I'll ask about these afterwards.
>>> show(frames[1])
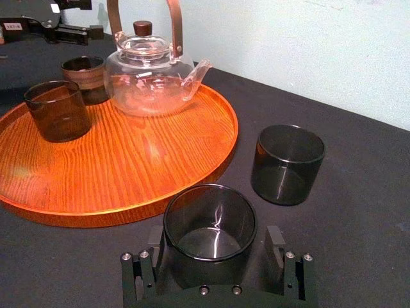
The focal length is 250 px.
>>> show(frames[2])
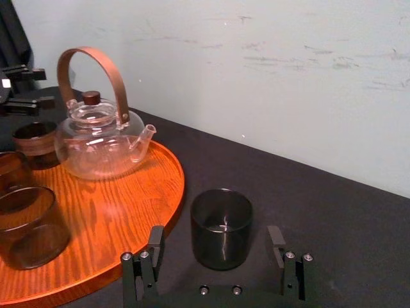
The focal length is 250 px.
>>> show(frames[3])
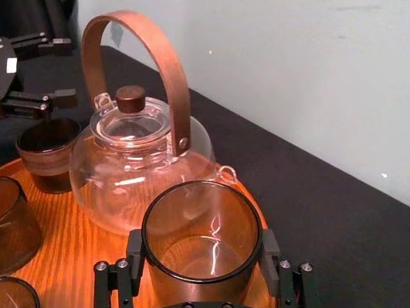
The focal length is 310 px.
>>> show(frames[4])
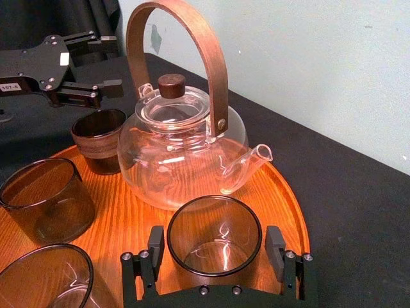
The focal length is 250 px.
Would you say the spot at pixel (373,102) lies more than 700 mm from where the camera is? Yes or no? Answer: no
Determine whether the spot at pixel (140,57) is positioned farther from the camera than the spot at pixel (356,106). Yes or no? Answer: no
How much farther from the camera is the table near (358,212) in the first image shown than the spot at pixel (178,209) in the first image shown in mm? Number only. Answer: 50
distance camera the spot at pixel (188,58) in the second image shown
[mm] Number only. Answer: 511
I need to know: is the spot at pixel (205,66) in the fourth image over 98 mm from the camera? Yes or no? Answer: yes
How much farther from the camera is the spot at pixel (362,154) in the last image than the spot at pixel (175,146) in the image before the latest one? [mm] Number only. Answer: 87
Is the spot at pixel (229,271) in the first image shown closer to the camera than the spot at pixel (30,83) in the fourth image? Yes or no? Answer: yes
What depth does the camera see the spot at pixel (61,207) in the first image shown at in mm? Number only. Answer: 253
